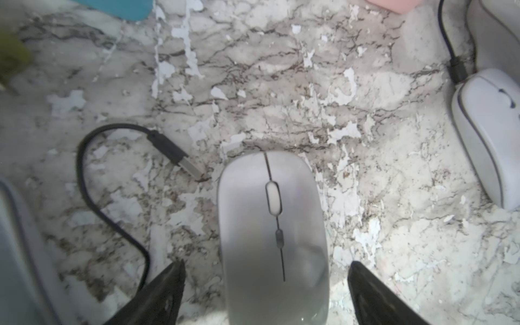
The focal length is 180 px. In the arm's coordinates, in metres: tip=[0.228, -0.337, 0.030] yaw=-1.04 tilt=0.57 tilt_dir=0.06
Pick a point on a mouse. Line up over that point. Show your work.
Mouse: pixel (271, 224)
Where the gripper would land: (262, 268)
Error right in the picture ≈ 0.004 m
Error up in the picture ≈ 0.022 m
Picture right, in the arm's axes = (cos(yaw), sin(yaw)) = (cos(-1.04), sin(-1.04)) = (0.506, -0.862)
Picture up, in the arm's axes = (-sin(yaw), cos(yaw)) = (0.862, 0.506)
Move = error right × picture right + error up × picture up = 0.004 × (0.506, -0.862) + 0.022 × (0.862, 0.506) = (0.021, 0.008) m
New position = tip + move = (0.228, -0.337) + (0.021, 0.008) = (0.249, -0.329) m
Distance to move = √(0.021² + 0.008²) = 0.022 m
Lined up before the move (within 0.02 m)? 0.022 ≥ 0.02, so no
